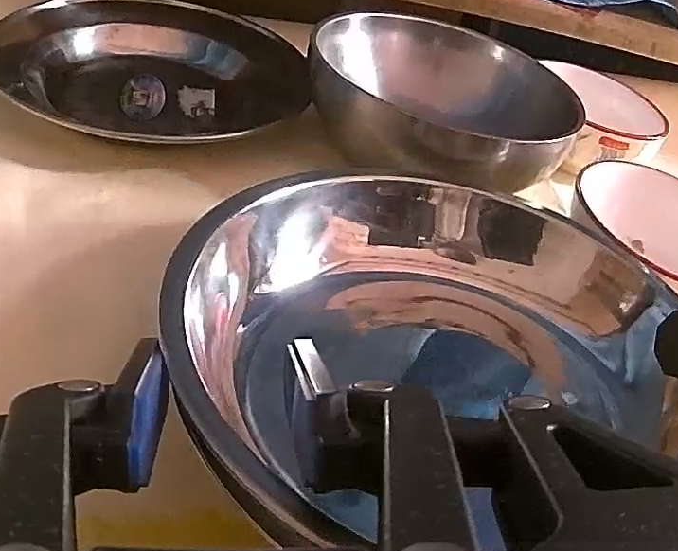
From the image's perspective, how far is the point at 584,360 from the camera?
0.206 m

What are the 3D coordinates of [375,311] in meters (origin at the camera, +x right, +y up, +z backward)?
(0.011, -0.011, -0.208)

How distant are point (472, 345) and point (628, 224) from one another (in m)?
0.131

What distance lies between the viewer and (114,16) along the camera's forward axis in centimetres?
33.9

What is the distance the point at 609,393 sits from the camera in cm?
19.7

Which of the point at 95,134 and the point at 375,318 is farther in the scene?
the point at 95,134

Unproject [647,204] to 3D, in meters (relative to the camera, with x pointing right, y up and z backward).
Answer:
(0.143, 0.029, -0.304)

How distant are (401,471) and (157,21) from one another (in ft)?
1.078

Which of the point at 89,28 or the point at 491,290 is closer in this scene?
the point at 491,290

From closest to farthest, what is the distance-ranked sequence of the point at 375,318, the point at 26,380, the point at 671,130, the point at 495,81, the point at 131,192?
the point at 26,380
the point at 375,318
the point at 131,192
the point at 495,81
the point at 671,130

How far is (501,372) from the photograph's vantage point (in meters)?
0.206

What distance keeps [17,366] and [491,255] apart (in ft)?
0.476

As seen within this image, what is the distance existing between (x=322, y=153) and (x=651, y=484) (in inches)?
9.41

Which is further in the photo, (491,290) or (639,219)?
(639,219)

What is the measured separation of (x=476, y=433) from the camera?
0.096 metres

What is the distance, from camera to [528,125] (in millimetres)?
316

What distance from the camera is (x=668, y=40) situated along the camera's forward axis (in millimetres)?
378

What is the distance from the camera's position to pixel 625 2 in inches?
14.99

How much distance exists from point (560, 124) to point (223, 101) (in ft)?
0.514

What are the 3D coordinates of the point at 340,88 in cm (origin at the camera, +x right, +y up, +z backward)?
(0.1, 7.2, -26.8)

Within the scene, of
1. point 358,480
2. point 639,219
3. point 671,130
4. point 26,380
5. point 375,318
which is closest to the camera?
point 358,480

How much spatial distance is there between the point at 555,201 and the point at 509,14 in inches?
4.57

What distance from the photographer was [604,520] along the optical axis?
0.071 m
